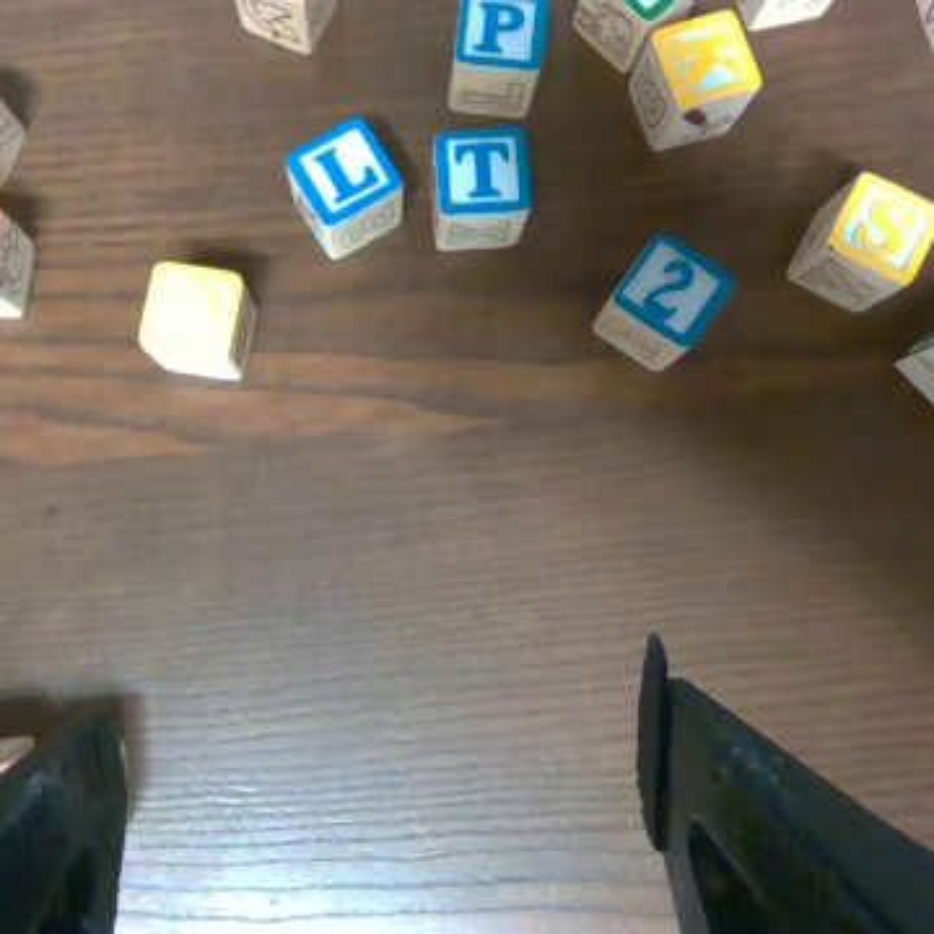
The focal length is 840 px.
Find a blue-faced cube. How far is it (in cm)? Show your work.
Location: (341, 172)
Endpoints: (317, 137), (375, 236)
Apparent size = sqrt((375 - 317)^2 + (236 - 137)^2) = 115 px
True size: about 3.8 cm
Distance = focal length * true size / apparent size = 840 * 3.8 / 115 = 27.8 cm
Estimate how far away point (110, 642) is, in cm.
28.8
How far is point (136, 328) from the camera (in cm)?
30.3
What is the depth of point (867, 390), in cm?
29.4
